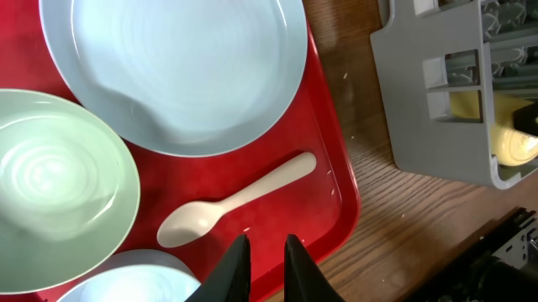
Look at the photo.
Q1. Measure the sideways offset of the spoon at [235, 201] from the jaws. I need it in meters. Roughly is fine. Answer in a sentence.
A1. Taken left-right from the claw, the spoon at [235, 201] is located 0.03 meters to the left.

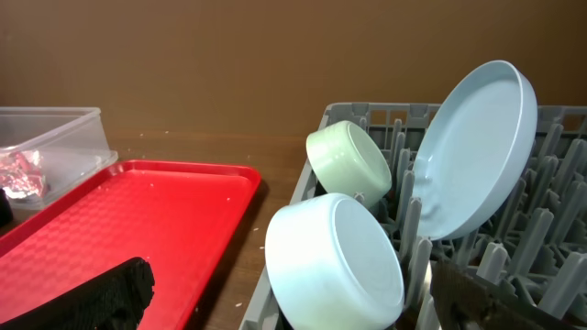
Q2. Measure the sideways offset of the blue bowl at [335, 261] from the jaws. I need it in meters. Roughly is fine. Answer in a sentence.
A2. Taken left-right from the claw, the blue bowl at [335, 261] is located 0.03 meters to the right.

